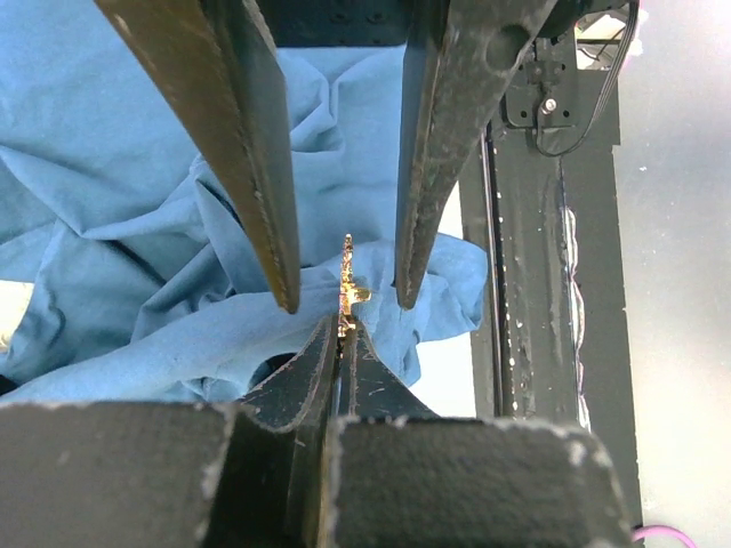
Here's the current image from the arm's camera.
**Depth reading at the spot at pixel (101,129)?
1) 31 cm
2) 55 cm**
1) 31 cm

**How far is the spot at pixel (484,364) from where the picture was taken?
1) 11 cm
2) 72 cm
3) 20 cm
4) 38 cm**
4) 38 cm

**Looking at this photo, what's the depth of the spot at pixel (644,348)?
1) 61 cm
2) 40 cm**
2) 40 cm

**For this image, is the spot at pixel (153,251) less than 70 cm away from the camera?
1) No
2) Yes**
2) Yes

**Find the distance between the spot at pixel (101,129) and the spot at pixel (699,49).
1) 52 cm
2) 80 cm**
1) 52 cm

